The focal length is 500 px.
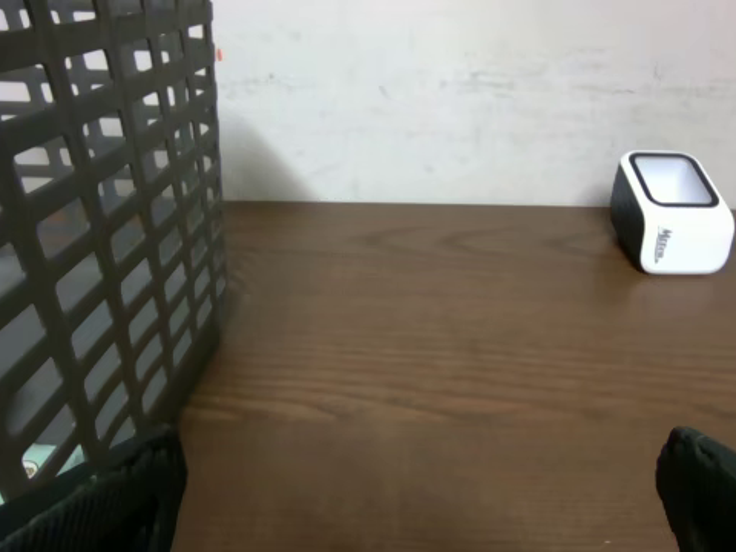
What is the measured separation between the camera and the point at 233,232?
56.7cm

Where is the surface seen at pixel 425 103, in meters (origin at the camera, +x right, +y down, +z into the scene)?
(0.066, -0.195, 0.559)

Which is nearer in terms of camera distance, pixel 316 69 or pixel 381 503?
pixel 381 503

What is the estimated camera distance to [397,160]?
59.5cm

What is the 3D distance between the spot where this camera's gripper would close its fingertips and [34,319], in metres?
0.16

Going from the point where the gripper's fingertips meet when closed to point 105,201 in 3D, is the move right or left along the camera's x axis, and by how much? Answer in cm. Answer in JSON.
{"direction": "left", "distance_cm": 12.0}

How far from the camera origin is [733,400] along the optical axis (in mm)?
315

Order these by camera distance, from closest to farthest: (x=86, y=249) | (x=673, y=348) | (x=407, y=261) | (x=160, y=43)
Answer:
(x=86, y=249), (x=160, y=43), (x=673, y=348), (x=407, y=261)

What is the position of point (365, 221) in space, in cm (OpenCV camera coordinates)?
(-0.1, -6.3, 58.1)

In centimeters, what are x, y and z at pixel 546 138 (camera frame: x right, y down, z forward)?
(21.0, -16.1, 56.5)

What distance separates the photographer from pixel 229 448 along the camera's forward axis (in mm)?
309

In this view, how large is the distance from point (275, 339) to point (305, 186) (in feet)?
0.91

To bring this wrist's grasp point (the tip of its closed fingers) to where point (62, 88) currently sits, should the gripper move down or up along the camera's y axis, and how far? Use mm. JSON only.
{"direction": "up", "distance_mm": 99}

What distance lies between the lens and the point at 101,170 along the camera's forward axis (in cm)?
21.0

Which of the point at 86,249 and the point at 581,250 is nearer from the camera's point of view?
the point at 86,249

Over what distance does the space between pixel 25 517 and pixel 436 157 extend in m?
0.56

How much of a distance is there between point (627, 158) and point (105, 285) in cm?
48.0

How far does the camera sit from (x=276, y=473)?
29.2 centimetres

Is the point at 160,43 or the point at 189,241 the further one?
the point at 189,241

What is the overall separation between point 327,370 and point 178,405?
0.10 meters

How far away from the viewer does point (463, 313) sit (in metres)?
0.42

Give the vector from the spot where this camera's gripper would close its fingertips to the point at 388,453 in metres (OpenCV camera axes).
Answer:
(0.004, 0.072, 0.204)

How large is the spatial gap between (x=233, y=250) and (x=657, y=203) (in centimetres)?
41.9

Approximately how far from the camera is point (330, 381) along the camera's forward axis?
0.35 m

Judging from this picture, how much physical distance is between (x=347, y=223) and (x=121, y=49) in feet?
1.22

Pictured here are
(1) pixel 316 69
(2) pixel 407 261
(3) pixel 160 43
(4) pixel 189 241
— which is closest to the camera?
(3) pixel 160 43

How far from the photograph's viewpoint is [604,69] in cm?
52.0
